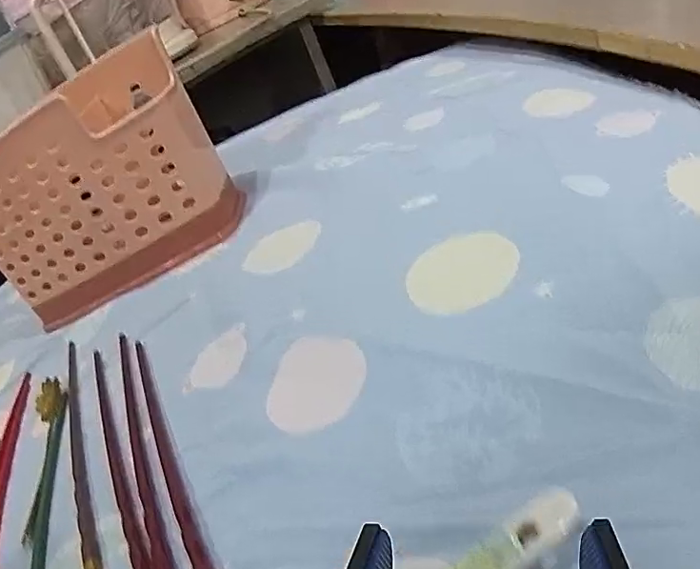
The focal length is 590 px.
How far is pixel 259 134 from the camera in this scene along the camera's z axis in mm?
531

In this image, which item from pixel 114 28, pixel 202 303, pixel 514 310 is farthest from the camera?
pixel 114 28

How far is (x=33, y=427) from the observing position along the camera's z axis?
0.328 metres

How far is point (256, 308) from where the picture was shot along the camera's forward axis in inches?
11.93

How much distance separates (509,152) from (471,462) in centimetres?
20.1

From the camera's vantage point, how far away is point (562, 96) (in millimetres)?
363

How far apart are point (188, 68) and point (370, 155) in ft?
1.333

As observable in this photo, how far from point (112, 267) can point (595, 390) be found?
328mm

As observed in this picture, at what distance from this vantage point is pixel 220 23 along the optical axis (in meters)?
0.843

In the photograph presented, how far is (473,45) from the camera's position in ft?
1.684

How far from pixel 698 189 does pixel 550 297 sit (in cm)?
10.0

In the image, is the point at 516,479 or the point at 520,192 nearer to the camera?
the point at 516,479

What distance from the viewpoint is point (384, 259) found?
0.287 metres

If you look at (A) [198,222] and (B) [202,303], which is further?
(A) [198,222]

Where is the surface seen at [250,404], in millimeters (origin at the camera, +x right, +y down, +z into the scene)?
(-44, 50, 249)

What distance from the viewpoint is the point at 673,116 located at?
11.79 inches

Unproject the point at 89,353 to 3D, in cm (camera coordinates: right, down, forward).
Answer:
(-17.1, 3.6, 35.7)
